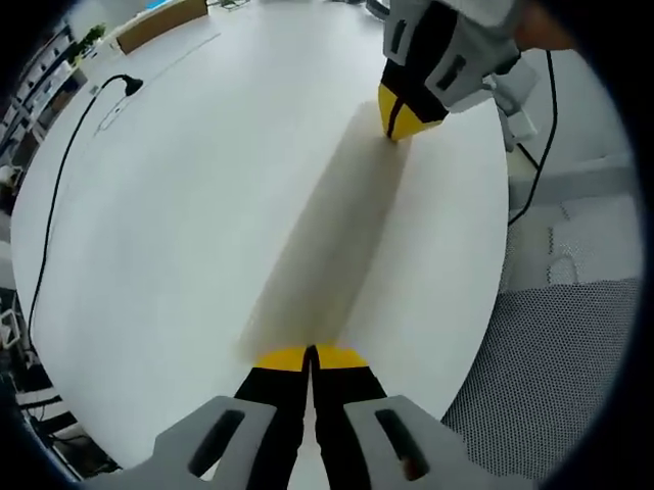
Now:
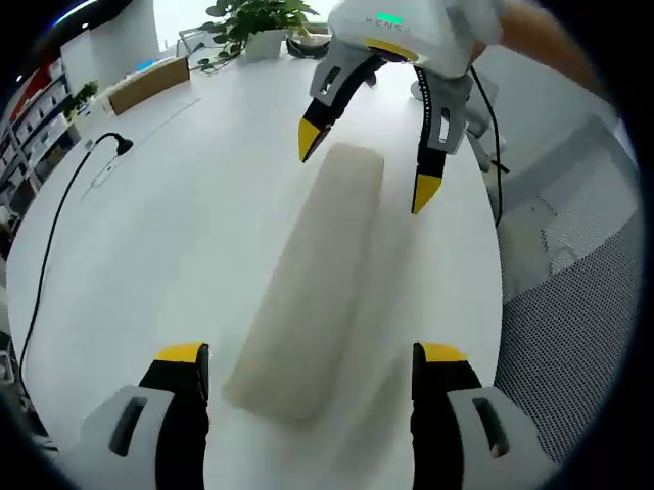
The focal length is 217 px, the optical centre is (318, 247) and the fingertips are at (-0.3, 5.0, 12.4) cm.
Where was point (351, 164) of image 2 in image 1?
[376, 128]
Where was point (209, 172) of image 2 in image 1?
[226, 114]
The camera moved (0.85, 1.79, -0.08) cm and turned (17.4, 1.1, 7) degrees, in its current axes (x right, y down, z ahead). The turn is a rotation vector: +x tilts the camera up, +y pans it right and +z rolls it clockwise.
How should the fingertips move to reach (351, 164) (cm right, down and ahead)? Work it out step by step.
Match in image 1: (376, 128)
Lens distortion: too large to triangulate
Estimated depth ≈ 21.5 cm
Right of the camera ≈ 3.4 cm
Down from the camera ≈ -8.8 cm
From the fingertips = (right, down, depth) − fingertips = (3.4, -8.8, 21.5) − (-0.3, 5.0, 12.4) = (3.7, -13.8, 9.1) cm
Would the fingertips close on that exact spot? no
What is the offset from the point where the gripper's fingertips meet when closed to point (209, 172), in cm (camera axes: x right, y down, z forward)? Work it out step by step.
Match in image 1: (226, 114)
Lens distortion: too large to triangulate
Estimated depth ≈ 21.3 cm
Right of the camera ≈ -12.3 cm
Down from the camera ≈ -8.6 cm
From the fingertips = (right, down, depth) − fingertips = (-12.3, -8.6, 21.3) − (-0.3, 5.0, 12.4) = (-12.0, -13.6, 8.9) cm
Would the fingertips close on that exact spot? no
